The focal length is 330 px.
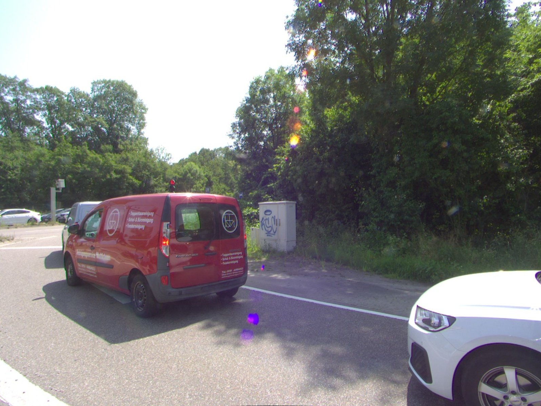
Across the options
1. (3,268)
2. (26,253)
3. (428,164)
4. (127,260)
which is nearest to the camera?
(127,260)

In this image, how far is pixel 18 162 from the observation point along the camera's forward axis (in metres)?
47.3

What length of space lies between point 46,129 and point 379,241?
7659 centimetres

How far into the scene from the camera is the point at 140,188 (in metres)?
54.7

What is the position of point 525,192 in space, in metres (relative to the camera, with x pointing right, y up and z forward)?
(8.95, 0.35, 11.62)

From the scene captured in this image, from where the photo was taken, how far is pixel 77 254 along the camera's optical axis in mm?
6518

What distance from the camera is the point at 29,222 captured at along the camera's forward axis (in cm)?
2640

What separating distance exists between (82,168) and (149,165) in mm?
10787

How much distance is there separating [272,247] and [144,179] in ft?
159

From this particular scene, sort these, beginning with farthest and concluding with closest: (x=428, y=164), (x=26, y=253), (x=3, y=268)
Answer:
(x=26, y=253) > (x=428, y=164) > (x=3, y=268)

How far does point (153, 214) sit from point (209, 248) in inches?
37.0

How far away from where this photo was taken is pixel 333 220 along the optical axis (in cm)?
1279

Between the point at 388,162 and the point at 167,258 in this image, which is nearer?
the point at 167,258

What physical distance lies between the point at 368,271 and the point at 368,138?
21.3ft

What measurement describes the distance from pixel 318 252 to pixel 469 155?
582 centimetres

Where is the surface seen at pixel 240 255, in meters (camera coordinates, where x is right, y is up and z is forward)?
(-0.50, -0.84, 5.48)

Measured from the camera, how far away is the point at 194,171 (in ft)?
217

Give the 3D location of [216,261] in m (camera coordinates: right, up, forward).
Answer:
(-0.83, -0.85, 5.07)

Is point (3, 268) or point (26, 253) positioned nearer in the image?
point (3, 268)

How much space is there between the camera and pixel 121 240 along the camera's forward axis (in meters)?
5.20

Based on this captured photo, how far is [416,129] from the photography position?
1089 cm

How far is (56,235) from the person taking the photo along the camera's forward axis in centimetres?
1808

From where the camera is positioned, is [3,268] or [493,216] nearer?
[3,268]
